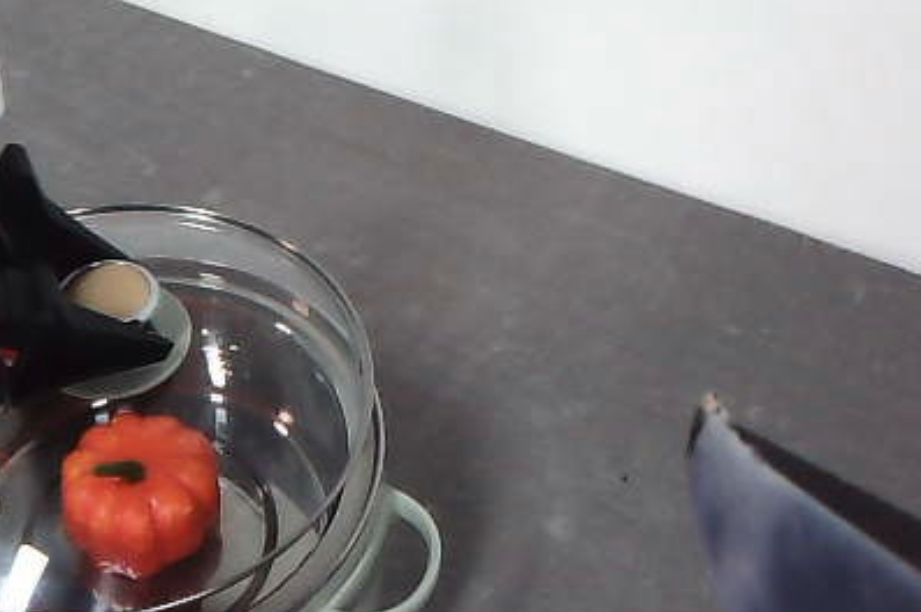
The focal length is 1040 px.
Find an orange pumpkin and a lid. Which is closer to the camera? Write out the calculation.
Orange pumpkin: pixel (140, 485), depth ≈ 50.3 cm
Lid: pixel (270, 381), depth ≈ 57.3 cm
Depths: 50.3 < 57.3
Closer to the camera: orange pumpkin
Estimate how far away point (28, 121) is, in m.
0.90
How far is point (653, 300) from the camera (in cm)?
75.7
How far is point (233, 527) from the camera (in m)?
0.57
